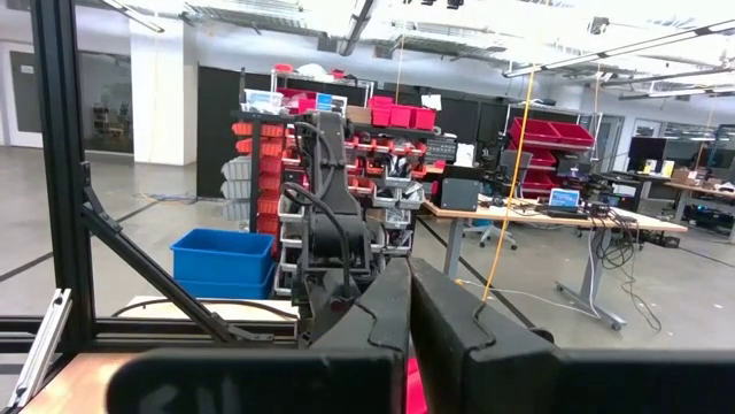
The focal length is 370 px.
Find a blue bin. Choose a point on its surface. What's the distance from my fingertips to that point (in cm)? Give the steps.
Where the fingertips would meet: pixel (405, 271), depth ≈ 10.9 cm
Blue bin: pixel (221, 257), depth ≈ 211.6 cm
Ahead = object depth - fingertip depth = 211.6 - 10.9 = 200.7 cm
Right of the fingertips ≈ -85.9 cm
Down from the fingertips ≈ 26.0 cm
Distance = sqrt(ahead^2 + right^2 + down^2) = sqrt(200.7^2 + (-85.9)^2 + 26.0^2) = 219.9 cm
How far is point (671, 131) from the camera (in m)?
5.209
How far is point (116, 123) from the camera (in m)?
5.089
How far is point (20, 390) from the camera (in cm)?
47.1
